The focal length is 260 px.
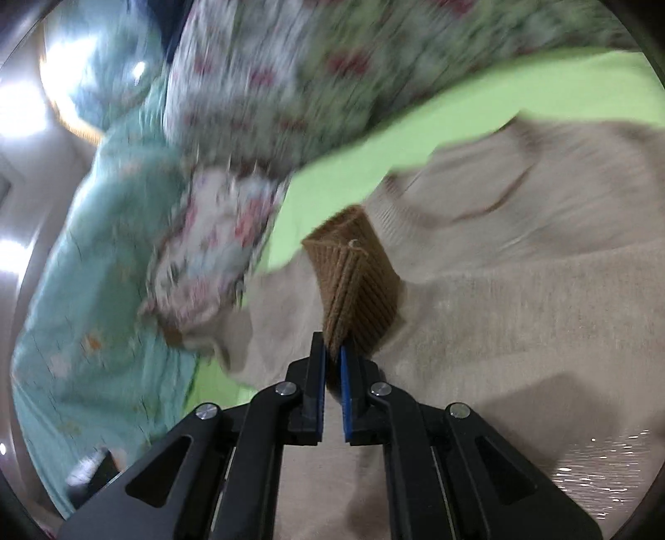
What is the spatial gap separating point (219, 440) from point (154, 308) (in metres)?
0.56

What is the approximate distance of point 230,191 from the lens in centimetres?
46.3

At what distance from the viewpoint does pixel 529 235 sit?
0.12m

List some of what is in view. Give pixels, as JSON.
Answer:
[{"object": "teal quilt", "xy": [104, 258]}]

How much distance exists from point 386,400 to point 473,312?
96 mm

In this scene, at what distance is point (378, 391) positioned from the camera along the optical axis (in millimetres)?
80

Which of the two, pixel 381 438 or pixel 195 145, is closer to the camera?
pixel 381 438

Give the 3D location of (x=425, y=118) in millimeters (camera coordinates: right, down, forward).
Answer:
(105, -173, 231)

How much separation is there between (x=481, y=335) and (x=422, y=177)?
0.14 meters

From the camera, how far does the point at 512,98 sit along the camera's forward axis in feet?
0.48

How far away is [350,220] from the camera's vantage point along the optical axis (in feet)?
0.44

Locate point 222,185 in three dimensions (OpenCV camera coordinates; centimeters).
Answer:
(-21.9, -18.0, 46.8)

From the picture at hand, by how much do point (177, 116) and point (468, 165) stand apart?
529 mm

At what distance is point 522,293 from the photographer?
12.0 centimetres

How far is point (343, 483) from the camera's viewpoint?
0.495 ft

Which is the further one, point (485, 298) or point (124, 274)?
point (124, 274)

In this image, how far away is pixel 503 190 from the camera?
0.469 ft

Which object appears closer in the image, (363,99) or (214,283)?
(363,99)
